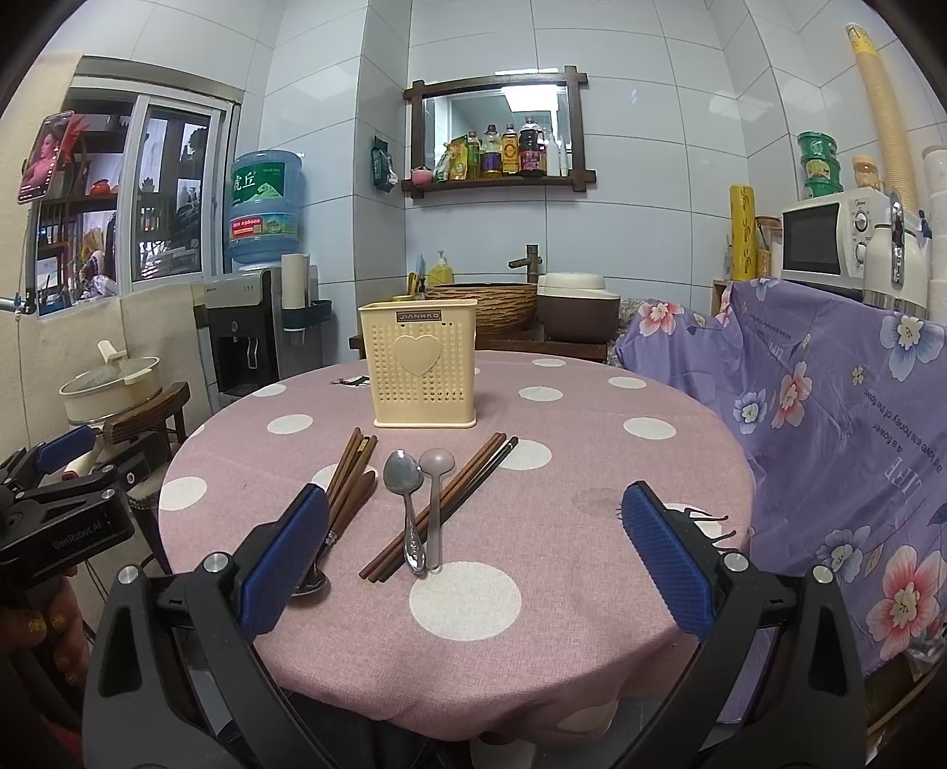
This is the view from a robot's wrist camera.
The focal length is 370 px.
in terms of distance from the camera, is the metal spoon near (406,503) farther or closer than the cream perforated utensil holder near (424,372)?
closer
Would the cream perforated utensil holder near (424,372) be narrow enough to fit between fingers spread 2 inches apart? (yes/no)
No
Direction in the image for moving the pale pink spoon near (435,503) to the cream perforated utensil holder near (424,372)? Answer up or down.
up
